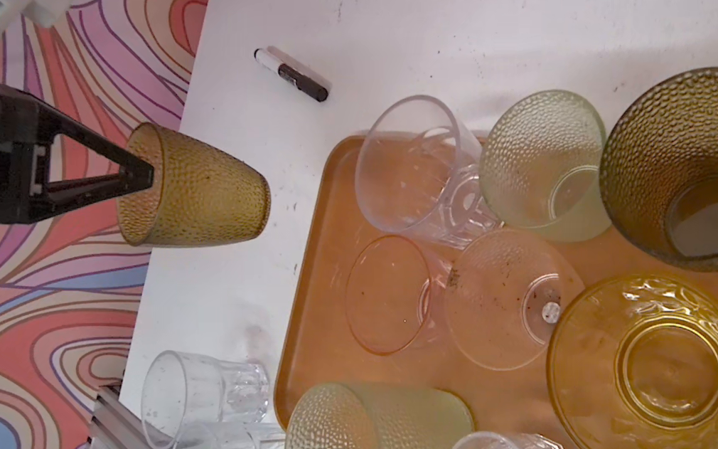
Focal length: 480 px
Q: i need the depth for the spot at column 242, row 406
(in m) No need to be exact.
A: approximately 0.48 meters
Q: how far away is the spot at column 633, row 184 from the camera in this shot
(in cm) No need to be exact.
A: approximately 23 centimeters
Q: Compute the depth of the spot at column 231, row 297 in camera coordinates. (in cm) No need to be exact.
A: approximately 58 centimeters
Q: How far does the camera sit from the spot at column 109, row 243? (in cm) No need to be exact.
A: approximately 77 centimeters
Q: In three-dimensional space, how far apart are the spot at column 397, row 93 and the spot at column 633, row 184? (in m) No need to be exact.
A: approximately 0.27 meters
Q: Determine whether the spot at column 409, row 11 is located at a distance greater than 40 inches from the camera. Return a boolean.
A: false
